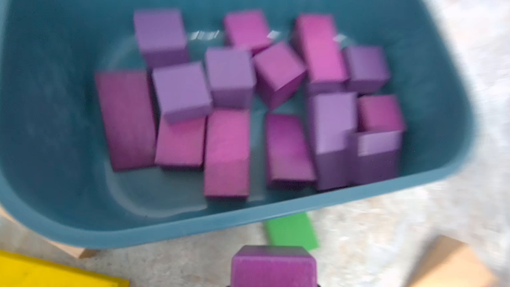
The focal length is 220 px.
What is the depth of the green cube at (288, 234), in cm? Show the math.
True size ≈ 3.0 cm
Edge pixels: (269, 239), (313, 229)
Apparent size = √((313 - 269)² + (239 - 229)²) = 45 px
Depth = focal length · true size / apparent size = 220 · 3.0 / 45 = 14.7 cm
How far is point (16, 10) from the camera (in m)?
0.102
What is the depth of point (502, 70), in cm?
25.2
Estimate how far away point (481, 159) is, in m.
0.210
